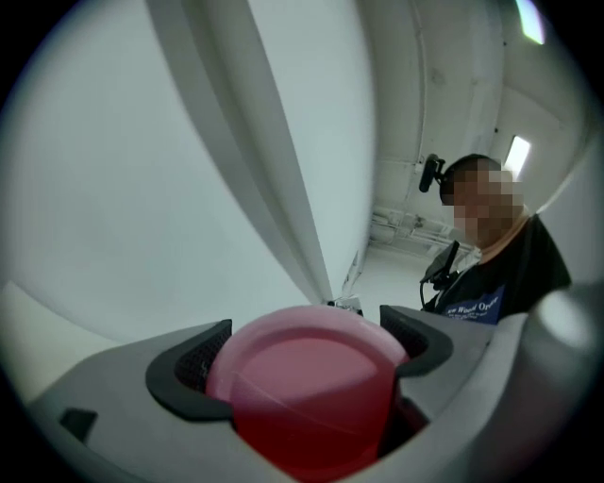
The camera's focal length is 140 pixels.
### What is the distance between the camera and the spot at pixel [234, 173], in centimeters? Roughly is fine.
The spot at pixel [234, 173] sits 43 cm from the camera.

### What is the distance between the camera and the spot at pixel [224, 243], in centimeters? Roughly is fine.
The spot at pixel [224, 243] sits 47 cm from the camera.

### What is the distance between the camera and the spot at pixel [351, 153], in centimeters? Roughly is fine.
The spot at pixel [351, 153] sits 79 cm from the camera.

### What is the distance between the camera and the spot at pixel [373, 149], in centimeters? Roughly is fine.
The spot at pixel [373, 149] sits 131 cm from the camera.

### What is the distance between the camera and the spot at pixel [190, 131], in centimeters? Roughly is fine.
The spot at pixel [190, 131] sits 27 cm from the camera.

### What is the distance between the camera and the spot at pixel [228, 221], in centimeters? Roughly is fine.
The spot at pixel [228, 221] sits 47 cm from the camera.

